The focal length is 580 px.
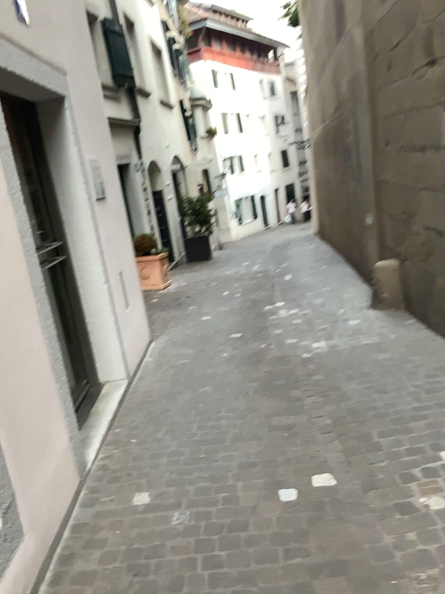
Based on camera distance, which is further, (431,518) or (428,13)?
(428,13)

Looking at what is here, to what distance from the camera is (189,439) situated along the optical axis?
335 centimetres

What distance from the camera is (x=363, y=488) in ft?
8.60

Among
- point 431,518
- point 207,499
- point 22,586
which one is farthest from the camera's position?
point 207,499

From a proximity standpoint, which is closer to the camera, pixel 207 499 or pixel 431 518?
pixel 431 518

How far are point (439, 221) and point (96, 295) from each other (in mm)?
2569

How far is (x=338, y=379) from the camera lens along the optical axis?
3.98 m

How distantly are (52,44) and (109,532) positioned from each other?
9.85 ft

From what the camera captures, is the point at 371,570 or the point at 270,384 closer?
the point at 371,570

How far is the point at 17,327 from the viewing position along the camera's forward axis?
95.3 inches

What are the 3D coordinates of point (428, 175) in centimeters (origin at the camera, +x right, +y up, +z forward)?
(155, 92, 445)

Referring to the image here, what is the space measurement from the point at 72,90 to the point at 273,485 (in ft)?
10.0

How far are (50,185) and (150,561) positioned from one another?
2.74 meters

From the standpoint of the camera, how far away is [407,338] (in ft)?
15.1

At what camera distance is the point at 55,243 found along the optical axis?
412cm

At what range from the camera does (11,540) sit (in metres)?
2.05

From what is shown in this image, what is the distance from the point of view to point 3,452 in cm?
210

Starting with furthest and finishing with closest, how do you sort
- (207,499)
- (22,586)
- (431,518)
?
1. (207,499)
2. (431,518)
3. (22,586)

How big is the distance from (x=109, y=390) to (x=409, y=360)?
2137 millimetres

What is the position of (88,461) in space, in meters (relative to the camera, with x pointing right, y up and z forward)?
(-0.73, -0.89, 3.13)

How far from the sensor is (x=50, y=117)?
13.0 feet

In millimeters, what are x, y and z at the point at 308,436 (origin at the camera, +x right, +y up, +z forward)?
(477, -771, 3210)

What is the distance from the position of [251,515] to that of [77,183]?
2653mm
